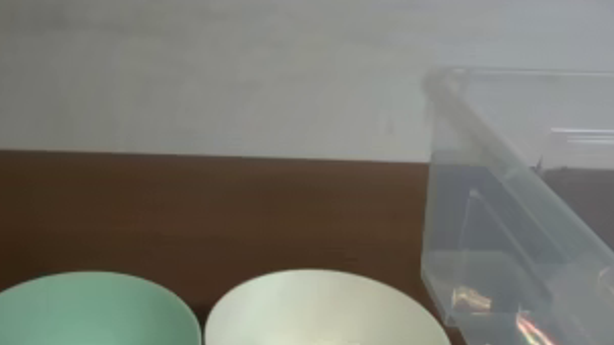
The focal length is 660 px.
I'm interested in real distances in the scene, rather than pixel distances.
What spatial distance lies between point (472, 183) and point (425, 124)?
27.7 centimetres

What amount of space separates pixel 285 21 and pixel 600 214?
11.53 inches

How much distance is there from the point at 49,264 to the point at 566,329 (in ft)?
1.076

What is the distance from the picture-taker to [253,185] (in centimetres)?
57.7

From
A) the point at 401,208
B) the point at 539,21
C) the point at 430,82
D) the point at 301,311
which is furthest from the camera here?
the point at 539,21

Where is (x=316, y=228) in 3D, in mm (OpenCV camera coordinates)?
(6, 44, 518)

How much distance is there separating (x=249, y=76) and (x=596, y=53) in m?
0.308

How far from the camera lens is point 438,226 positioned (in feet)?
1.409

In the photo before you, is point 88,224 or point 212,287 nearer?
point 212,287

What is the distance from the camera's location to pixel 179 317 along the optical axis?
331 mm

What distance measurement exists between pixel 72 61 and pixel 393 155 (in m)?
0.307

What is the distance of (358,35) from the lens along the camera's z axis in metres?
0.594

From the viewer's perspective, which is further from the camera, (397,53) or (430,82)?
(397,53)

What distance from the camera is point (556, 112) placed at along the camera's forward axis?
449 millimetres

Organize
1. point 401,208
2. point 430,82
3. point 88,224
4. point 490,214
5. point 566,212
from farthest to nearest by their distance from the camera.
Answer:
1. point 401,208
2. point 88,224
3. point 430,82
4. point 490,214
5. point 566,212

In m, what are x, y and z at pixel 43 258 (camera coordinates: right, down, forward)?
(-0.184, 0.060, 0.443)

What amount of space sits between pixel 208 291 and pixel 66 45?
278 millimetres

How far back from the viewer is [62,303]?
0.345 metres

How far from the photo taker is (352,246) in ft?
1.631

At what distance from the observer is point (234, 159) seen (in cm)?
62.4

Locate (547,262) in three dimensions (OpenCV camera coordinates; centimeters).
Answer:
(9.8, 3.8, 27.8)

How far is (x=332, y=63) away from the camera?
0.602 metres

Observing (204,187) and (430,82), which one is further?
(204,187)
